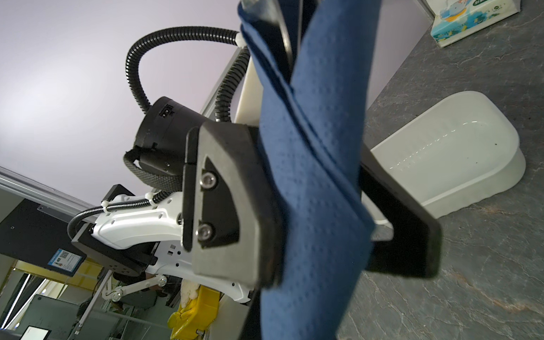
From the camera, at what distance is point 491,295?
29.1cm

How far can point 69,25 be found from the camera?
1.842ft

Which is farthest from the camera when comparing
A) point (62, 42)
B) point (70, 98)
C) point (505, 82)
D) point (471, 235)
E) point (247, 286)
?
point (70, 98)

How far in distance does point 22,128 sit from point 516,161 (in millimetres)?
1015

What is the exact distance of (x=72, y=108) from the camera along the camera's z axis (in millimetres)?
632

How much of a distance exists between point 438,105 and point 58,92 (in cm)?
85.9

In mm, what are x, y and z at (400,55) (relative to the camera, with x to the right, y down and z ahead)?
(383, -321, 664)

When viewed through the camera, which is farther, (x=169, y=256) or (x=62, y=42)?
(x=62, y=42)

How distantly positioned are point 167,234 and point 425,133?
458 mm

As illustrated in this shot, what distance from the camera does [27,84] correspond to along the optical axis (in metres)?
0.600

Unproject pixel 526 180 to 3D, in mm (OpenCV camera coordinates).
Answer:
(344, 14, 302)

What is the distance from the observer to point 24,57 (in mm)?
577

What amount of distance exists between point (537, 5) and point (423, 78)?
0.690 ft

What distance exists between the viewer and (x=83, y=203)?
739mm

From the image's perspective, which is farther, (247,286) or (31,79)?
(31,79)

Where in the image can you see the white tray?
[455,151]

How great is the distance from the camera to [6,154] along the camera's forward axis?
0.662m

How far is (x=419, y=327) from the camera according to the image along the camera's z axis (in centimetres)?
34.5
